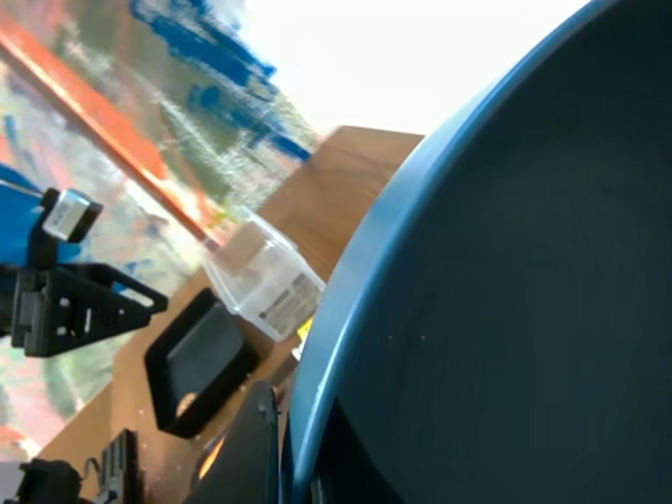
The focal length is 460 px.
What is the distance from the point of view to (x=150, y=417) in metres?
0.77

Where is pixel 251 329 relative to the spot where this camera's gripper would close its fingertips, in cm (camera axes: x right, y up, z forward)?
(-13.3, -9.5, 65.5)

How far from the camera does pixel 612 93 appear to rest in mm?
129

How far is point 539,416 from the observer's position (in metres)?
0.16

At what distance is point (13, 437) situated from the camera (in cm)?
103.6

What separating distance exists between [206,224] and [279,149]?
0.838 feet

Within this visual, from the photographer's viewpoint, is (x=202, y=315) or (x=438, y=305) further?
(x=202, y=315)

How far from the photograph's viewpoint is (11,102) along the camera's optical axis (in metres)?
0.84

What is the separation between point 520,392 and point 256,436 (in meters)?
0.11

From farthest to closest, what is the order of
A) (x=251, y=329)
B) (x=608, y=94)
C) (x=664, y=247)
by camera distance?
1. (x=251, y=329)
2. (x=664, y=247)
3. (x=608, y=94)

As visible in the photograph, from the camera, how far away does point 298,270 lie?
0.64m

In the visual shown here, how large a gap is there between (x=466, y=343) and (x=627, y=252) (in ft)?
0.22

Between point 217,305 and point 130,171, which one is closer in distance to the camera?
point 217,305

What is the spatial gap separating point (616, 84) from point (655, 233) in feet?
0.20

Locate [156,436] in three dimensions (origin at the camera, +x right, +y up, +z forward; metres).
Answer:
(-0.294, -0.301, 0.717)

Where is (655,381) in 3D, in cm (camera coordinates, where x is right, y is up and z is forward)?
(11.3, -4.6, 17.2)

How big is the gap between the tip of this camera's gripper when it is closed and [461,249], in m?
0.07

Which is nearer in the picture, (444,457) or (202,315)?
(444,457)

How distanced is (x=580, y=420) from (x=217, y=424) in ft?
1.87

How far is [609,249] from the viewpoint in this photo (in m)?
0.16

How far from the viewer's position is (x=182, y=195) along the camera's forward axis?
103.8 centimetres

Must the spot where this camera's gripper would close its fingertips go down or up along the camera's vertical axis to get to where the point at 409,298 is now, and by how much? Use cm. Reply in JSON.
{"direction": "up", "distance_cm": 2.2}

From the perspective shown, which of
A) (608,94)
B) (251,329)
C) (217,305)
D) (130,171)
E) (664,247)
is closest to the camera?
(608,94)

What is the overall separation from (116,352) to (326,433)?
45.92 inches

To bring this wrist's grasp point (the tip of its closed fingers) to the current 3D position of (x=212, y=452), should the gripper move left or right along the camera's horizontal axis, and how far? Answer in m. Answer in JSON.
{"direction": "left", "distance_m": 0.147}

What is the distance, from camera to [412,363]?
131 mm

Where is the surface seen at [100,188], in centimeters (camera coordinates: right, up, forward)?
(-52.1, 14.1, 95.8)
